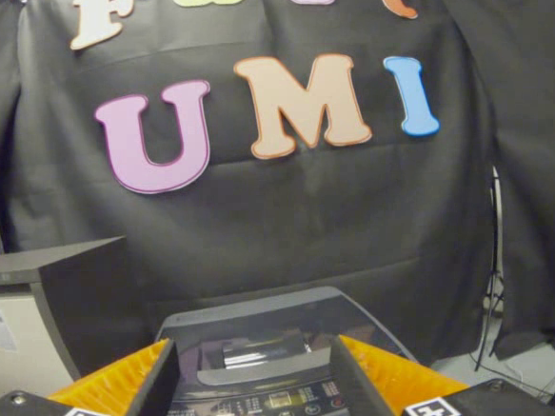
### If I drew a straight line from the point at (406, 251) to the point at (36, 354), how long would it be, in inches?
Around 34.9 in.

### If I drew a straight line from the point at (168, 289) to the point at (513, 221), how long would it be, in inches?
Around 46.4 in.

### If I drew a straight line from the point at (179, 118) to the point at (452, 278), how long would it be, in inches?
Around 39.0 in.

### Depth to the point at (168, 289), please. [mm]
Around 742 mm.

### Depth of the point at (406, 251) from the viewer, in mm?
Around 846 mm.

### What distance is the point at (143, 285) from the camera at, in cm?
Around 72.8 cm.

